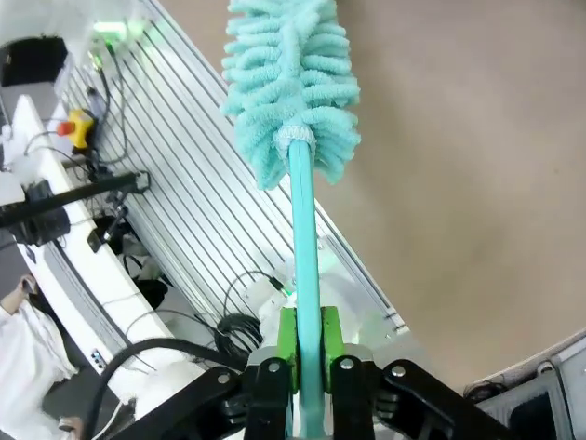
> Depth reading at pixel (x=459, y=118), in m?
That's 0.322 meters.
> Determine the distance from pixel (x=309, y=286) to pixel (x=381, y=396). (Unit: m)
Around 0.050 meters, point to point.
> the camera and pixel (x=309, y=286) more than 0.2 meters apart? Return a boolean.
false
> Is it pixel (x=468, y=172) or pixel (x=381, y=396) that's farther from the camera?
My answer is pixel (x=468, y=172).
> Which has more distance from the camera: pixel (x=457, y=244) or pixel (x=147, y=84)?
Pixel (x=147, y=84) is further.
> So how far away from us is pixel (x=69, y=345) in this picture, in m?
Close to 1.121 meters.
